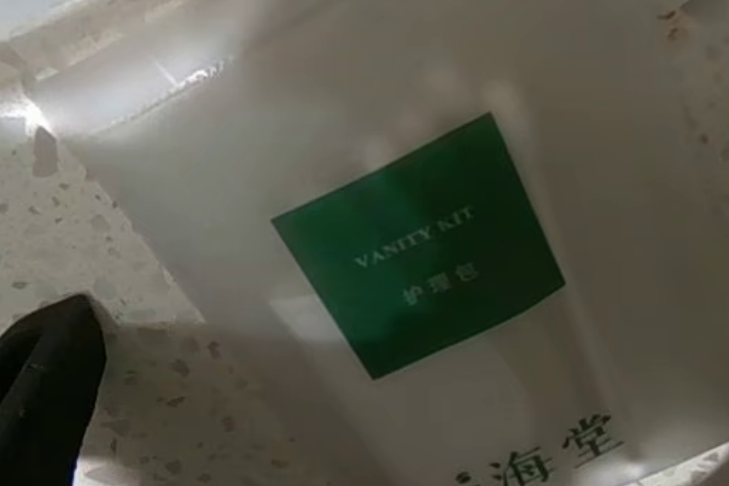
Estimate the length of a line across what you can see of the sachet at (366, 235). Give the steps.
Real span ≈ 6.6 cm
Opposite edges: (198, 309), (671, 103)
Apparent span = sqrt((671 - 198)^2 + (309 - 103)^2) = 516 px
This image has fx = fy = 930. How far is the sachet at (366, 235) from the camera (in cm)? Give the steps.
Depth = focal length * real span / apparent span = 930 * 6.6 / 516 = 11.9 cm
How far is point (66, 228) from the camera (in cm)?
11.6
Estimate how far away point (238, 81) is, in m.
0.106
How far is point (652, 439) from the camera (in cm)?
14.9
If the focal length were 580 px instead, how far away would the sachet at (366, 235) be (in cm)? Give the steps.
Depth = focal length * real span / apparent span = 580 * 6.6 / 516 = 7.4 cm
